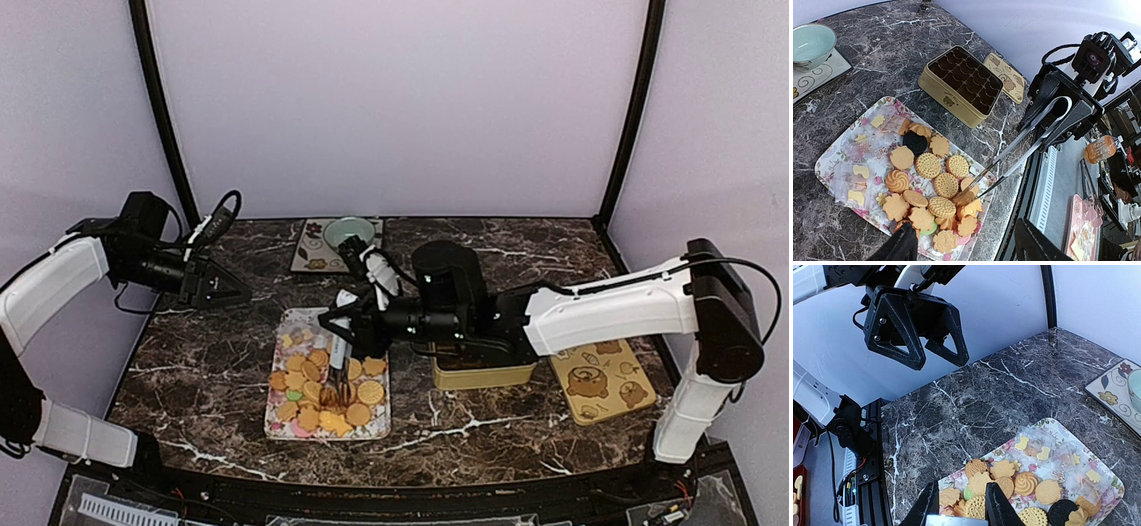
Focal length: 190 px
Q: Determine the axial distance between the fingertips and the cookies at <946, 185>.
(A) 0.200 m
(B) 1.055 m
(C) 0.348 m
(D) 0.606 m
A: (A)
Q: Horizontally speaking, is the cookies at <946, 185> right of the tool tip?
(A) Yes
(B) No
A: (B)
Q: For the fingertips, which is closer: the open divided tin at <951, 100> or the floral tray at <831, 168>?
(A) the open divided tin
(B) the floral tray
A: (B)
